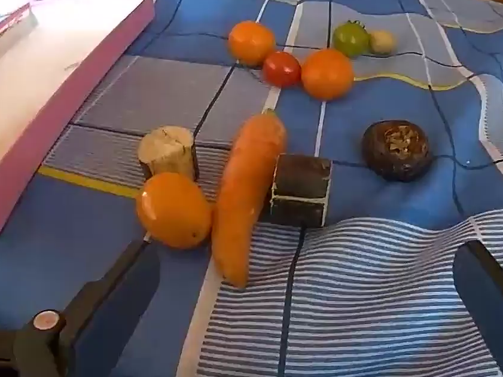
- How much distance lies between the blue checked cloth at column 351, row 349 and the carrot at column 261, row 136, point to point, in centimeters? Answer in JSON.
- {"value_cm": 11.9}
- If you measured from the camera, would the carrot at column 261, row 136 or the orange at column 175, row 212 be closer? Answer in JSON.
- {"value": "orange"}
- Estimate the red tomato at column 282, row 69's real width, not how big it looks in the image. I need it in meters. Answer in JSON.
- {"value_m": 0.030}
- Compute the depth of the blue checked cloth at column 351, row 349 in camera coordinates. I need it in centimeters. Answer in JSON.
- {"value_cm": 12.8}
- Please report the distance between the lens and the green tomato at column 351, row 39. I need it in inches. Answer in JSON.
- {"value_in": 12.8}
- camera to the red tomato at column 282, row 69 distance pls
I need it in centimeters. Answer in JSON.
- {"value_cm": 27.7}
